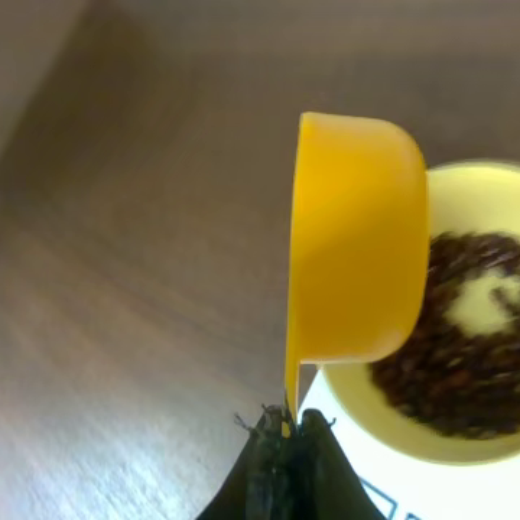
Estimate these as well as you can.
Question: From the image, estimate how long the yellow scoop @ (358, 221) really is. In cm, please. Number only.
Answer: 6.3

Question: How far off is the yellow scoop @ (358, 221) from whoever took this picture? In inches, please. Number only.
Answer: 4.2

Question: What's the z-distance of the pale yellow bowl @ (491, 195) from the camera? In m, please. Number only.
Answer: 0.194

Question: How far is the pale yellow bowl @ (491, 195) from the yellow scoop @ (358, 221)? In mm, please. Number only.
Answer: 110

